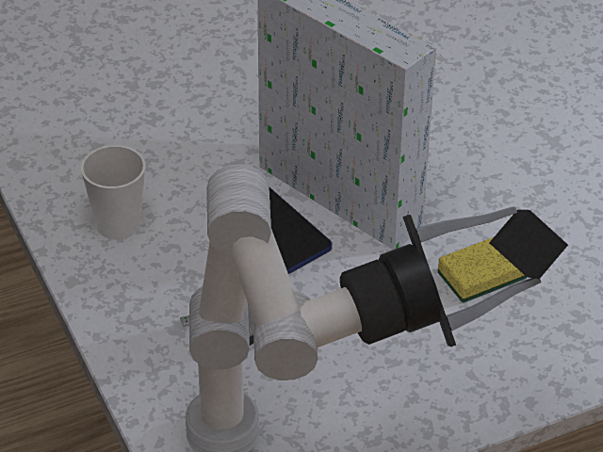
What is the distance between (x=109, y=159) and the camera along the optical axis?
214.8cm

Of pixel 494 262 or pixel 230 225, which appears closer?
pixel 230 225

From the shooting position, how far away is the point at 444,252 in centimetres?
214.8

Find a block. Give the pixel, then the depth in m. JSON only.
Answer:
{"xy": [529, 244], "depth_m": 1.745}

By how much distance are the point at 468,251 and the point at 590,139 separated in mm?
286

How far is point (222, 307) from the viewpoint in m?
1.776

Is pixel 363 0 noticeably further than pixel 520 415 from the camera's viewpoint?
Yes

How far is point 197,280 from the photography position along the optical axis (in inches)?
83.15

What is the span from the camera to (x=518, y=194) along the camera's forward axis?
2222mm

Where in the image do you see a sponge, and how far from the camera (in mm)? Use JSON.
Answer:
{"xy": [477, 270], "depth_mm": 2091}

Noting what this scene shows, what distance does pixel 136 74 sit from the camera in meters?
2.381

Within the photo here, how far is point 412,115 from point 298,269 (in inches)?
9.47

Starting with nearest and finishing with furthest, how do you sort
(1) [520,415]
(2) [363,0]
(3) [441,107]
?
(1) [520,415]
(3) [441,107]
(2) [363,0]

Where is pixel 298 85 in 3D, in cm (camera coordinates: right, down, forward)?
(-0.4, -16.3, 210.6)

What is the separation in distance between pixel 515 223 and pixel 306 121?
44.8 centimetres

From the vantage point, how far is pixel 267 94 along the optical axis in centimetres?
215.9

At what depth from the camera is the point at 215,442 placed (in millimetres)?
1897

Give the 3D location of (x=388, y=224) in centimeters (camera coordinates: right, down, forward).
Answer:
(10.2, -0.2, 212.9)

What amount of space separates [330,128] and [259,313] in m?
0.449
